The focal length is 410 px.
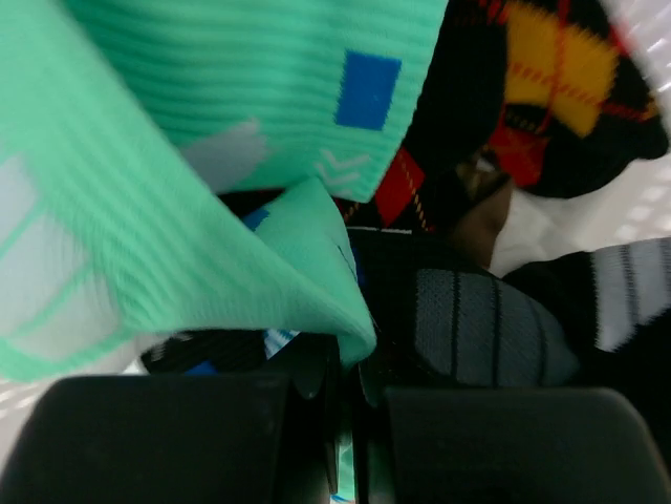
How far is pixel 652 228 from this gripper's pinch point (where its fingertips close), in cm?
16.5

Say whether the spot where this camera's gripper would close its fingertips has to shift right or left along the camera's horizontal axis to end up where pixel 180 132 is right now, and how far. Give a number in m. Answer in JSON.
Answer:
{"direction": "left", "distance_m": 0.039}

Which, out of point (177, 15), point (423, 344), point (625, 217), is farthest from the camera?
point (625, 217)

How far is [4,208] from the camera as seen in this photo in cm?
8.4

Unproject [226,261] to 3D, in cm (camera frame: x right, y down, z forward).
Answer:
(-2.6, 0.2, 9.2)

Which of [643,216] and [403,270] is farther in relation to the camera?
[643,216]

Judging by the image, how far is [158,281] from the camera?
9.5 centimetres

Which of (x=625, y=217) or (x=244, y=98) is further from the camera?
(x=625, y=217)

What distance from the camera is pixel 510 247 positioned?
18.0 centimetres

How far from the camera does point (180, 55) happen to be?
8.4 centimetres

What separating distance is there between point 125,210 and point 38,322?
0.129 feet

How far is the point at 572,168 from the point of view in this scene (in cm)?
16.8

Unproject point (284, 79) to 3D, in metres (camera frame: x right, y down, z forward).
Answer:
(-0.013, -0.039, 0.093)

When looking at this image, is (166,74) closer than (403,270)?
Yes

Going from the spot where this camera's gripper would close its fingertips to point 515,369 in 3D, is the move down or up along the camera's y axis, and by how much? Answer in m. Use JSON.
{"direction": "down", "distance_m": 0.018}

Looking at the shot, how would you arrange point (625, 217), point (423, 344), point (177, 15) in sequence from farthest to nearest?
point (625, 217), point (423, 344), point (177, 15)

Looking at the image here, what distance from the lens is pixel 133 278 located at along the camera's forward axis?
95 mm

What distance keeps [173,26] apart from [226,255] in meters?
0.047

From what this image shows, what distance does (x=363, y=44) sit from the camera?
92 millimetres

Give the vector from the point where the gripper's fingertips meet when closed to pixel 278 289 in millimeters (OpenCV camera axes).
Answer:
(-15, -11, -56)

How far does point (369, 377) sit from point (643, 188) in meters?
0.188

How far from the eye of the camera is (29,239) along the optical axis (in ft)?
0.286

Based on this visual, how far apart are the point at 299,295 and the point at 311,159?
0.041 meters

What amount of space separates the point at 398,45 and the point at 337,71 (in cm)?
1.5

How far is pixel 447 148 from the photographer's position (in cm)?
13.2

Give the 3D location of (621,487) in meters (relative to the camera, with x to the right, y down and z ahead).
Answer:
(0.020, 0.017, 0.029)

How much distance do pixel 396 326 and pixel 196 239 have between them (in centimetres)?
6.9
